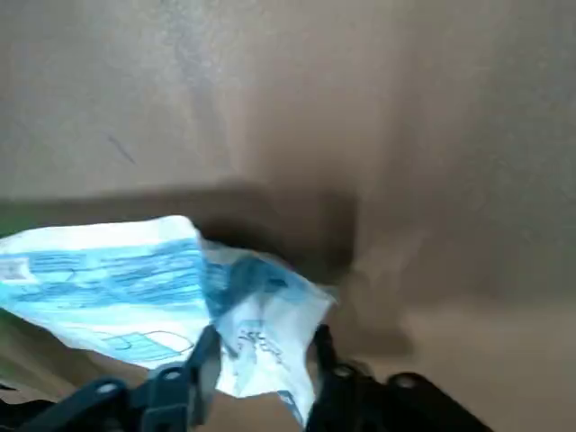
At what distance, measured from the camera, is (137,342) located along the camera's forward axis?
16.7 centimetres

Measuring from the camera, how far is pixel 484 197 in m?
0.095

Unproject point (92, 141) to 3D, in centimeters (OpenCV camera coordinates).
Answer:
(-6.4, -2.5, 11.3)

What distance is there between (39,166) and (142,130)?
0.055m

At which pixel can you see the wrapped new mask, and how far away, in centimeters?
[109, 288], 13.7 centimeters

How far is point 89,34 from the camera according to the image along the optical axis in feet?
0.284

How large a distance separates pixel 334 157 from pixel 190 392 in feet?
0.267

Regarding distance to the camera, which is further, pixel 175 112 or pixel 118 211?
pixel 118 211

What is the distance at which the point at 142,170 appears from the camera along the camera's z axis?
0.118m

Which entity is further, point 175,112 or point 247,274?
point 247,274

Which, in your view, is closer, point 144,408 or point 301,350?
point 144,408

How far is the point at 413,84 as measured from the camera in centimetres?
7.8

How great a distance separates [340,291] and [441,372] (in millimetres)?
80

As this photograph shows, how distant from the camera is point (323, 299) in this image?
12.0 centimetres

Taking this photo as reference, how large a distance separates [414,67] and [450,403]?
0.085m

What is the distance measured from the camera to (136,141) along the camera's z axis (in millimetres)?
109

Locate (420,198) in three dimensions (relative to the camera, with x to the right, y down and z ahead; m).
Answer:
(0.038, -0.006, 0.100)

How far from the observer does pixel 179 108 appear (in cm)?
9.7
